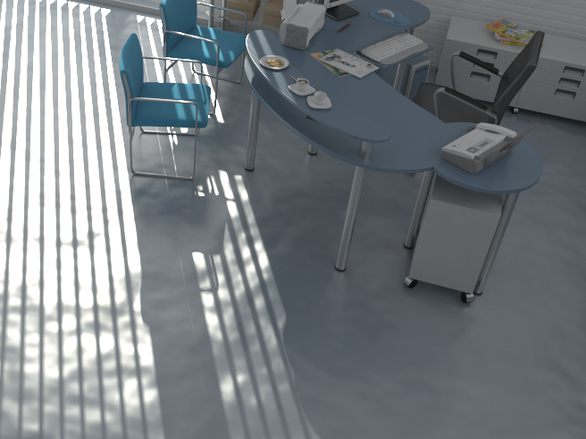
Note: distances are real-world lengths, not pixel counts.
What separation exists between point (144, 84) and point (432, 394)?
2662 mm

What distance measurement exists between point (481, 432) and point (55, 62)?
13.5 ft

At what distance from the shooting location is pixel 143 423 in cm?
346

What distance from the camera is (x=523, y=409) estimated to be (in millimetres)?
3795

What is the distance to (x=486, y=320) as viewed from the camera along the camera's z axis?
14.0 feet

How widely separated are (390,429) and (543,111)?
10.8 ft

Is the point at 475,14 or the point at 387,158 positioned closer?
the point at 387,158

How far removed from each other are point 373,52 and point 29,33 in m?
2.89

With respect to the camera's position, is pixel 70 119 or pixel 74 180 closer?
pixel 74 180

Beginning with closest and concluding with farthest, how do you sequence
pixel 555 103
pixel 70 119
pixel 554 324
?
pixel 554 324
pixel 70 119
pixel 555 103

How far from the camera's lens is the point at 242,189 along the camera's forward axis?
4936 millimetres

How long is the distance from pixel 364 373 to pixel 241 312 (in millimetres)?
712

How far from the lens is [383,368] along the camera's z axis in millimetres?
3896

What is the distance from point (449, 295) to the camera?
438cm

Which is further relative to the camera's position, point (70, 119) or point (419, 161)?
point (70, 119)

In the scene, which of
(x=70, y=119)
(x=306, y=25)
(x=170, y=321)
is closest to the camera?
(x=170, y=321)

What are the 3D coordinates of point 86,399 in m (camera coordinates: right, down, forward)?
(-0.94, 0.82, 3.53)

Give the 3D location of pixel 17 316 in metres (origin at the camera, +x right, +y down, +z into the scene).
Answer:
(-1.38, 0.48, 3.88)

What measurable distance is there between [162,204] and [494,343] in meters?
2.05

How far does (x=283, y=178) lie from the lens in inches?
200

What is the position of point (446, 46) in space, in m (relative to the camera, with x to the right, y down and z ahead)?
(1.11, -1.25, 5.90)

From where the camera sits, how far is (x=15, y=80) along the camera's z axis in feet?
18.6

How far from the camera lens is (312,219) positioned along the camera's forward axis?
4780mm
